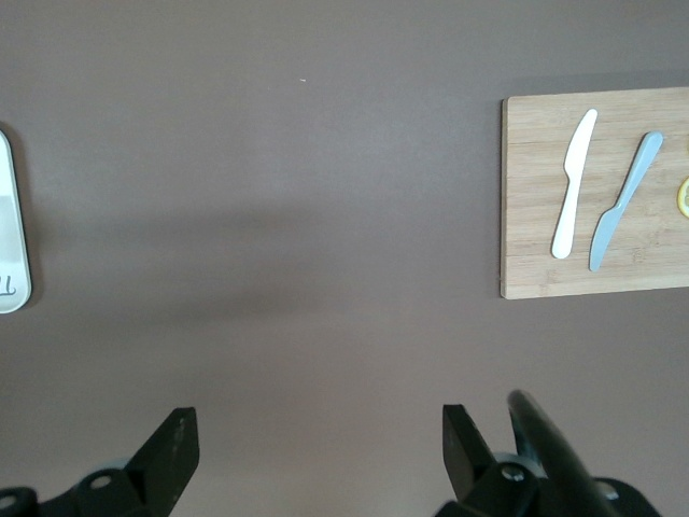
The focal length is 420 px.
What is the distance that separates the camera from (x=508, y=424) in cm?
55.9

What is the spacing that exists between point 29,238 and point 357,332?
405 mm

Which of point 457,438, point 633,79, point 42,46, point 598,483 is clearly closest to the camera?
point 598,483

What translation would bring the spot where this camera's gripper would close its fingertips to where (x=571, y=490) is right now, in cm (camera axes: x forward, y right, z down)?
(-6.5, 6.4, -0.5)

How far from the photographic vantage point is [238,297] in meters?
0.51

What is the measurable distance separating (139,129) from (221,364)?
11.58 inches

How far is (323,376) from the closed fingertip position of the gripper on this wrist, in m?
0.38

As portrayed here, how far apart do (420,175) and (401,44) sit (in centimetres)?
14.5

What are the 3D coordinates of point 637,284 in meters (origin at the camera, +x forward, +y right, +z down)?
(0.516, 0.364, 0.031)

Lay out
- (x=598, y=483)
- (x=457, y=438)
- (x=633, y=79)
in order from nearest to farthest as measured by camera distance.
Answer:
(x=598, y=483) < (x=457, y=438) < (x=633, y=79)

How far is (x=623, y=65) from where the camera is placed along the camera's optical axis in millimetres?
478

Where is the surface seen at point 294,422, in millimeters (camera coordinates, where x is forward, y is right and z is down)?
(543, -69, 212)

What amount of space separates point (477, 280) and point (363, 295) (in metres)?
0.14

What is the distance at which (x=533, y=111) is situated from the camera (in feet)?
1.54

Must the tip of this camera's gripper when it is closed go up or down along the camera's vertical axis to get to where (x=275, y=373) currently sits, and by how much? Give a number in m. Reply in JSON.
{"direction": "down", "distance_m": 0.084}

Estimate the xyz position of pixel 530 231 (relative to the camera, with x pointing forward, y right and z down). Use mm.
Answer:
(497, 219, -35)

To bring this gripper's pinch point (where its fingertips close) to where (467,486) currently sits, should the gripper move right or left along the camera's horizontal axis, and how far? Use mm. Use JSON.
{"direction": "right", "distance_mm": 45}

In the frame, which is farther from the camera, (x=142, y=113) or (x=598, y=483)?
(x=142, y=113)

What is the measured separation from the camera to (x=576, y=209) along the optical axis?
49.3 centimetres

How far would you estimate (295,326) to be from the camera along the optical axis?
1.703ft

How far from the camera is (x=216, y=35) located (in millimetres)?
451

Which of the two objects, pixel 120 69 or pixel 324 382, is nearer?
pixel 120 69

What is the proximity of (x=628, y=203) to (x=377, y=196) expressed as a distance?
0.30m

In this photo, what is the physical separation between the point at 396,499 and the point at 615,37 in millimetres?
640

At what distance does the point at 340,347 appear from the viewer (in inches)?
20.74

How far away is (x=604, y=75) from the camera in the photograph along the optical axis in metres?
0.48

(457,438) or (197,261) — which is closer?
(457,438)
